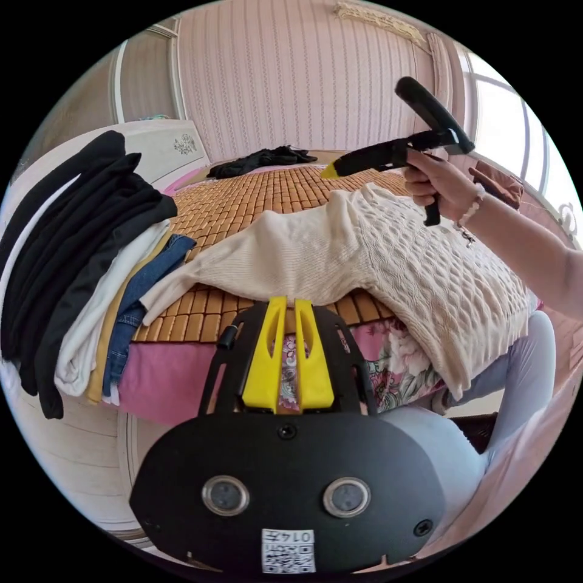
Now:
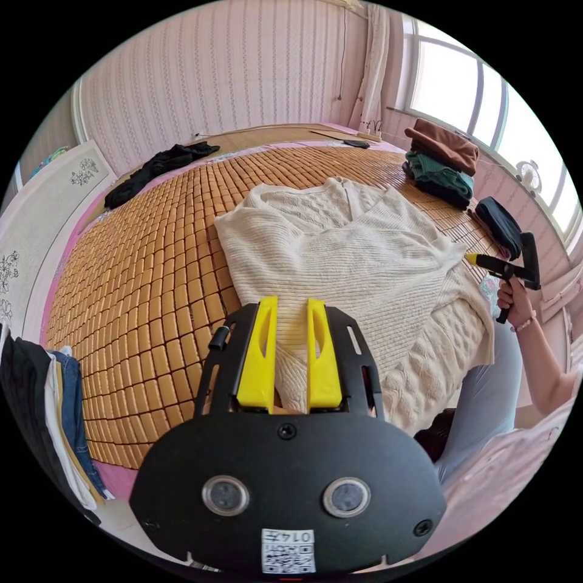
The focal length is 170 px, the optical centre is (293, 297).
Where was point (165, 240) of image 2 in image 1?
[300, 197]
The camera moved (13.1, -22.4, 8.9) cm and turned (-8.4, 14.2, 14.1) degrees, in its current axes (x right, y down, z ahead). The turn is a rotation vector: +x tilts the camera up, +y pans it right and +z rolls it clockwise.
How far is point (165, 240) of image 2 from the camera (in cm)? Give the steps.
In image 1: (300, 197)
Lens distortion: too large to triangulate
Depth by eye ≈ 32.8 cm
